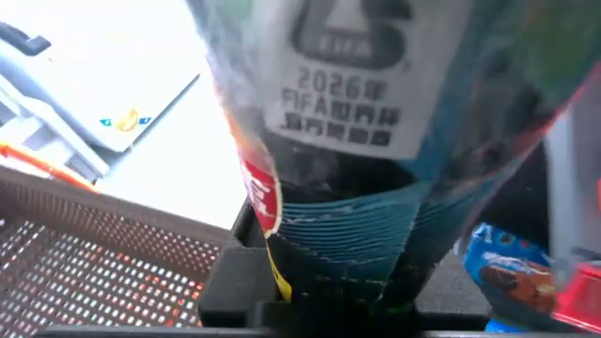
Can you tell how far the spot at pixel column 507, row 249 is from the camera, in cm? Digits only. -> 51.5
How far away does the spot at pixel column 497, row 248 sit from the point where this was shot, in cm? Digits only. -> 52.1
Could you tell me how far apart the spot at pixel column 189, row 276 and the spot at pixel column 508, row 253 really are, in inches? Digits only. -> 19.6
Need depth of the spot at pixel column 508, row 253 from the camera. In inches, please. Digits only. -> 20.1
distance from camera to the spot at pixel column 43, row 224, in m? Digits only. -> 0.408
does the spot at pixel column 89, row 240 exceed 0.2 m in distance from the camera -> Yes.
